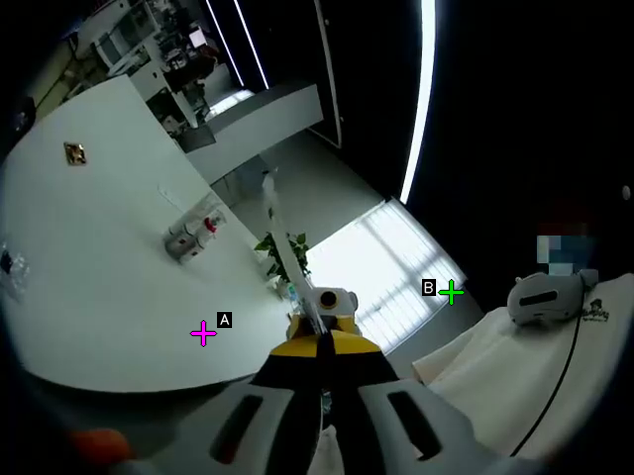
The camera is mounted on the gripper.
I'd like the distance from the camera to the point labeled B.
about 2.36 meters

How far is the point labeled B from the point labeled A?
about 2.88 meters

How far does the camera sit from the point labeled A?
about 0.37 meters

